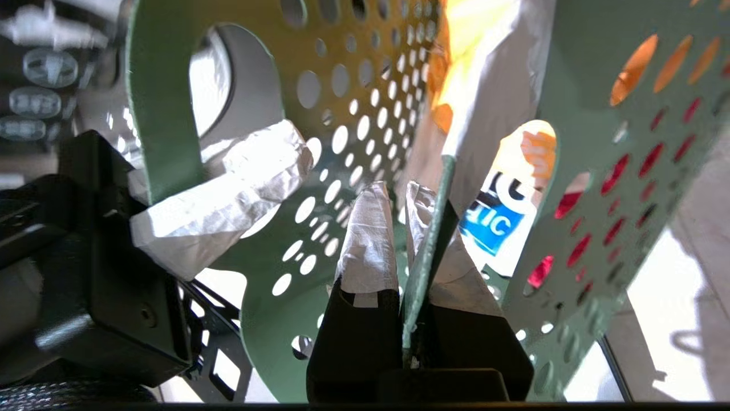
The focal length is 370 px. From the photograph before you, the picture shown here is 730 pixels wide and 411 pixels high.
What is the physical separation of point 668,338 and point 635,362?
0.07 m

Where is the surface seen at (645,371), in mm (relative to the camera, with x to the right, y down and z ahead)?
(471, 274, 605)

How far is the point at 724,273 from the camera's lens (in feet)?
1.79

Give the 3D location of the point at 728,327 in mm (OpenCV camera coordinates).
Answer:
(549, 182, 546)

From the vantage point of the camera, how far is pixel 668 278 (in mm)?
581

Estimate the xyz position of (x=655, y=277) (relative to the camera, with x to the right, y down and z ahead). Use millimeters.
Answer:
(474, 115, 590)

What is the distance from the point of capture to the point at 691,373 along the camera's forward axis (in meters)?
0.57

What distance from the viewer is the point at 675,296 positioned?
57.7 cm

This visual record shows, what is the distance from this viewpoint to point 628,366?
2.029 ft

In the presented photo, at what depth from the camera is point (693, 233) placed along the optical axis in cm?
56.0

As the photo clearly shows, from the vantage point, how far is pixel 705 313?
0.56 m

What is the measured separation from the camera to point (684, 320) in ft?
1.88

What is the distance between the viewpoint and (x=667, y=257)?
58.0 cm
